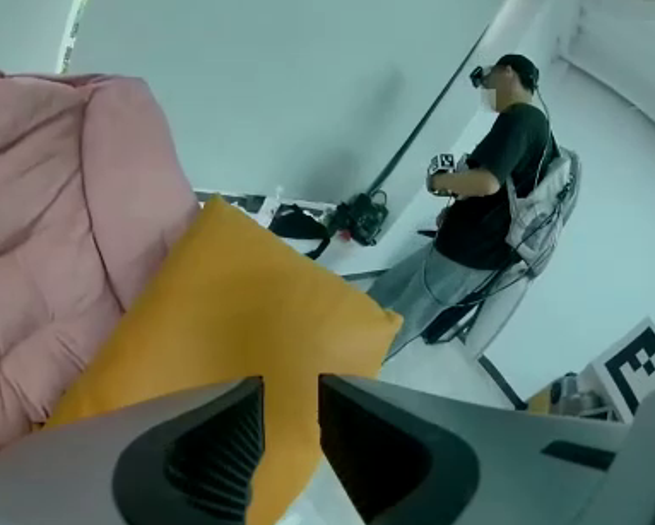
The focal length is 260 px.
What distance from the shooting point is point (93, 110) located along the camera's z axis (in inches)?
10.72

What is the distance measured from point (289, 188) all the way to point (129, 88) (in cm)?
95.0

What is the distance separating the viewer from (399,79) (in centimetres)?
113.1

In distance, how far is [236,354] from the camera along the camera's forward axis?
291 millimetres

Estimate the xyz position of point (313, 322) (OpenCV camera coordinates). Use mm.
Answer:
(-18, 83, 350)

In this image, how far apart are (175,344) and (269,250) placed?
183 mm

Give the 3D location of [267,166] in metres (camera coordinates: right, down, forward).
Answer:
(-0.253, -0.418, 1.048)

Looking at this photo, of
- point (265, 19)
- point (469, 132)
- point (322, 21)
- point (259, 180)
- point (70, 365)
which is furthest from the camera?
point (469, 132)

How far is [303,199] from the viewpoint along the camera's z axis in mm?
1383

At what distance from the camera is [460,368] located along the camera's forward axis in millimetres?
2103

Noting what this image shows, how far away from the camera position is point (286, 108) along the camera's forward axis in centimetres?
88.4

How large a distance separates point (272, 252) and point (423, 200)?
1627 mm

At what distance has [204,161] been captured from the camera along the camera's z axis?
0.828 m

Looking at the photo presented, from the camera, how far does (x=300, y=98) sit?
88.7 centimetres

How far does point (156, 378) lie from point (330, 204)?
1.424m

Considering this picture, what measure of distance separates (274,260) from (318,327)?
11.4 centimetres

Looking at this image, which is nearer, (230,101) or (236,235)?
(236,235)

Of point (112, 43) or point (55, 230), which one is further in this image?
point (112, 43)

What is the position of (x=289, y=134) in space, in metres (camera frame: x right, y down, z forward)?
(-0.147, -0.536, 0.991)

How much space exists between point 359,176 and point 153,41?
4.282 feet

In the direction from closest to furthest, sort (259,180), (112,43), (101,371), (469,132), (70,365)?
1. (101,371)
2. (70,365)
3. (112,43)
4. (259,180)
5. (469,132)

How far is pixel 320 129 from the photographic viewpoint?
1076mm

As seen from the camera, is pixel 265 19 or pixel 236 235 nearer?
pixel 236 235
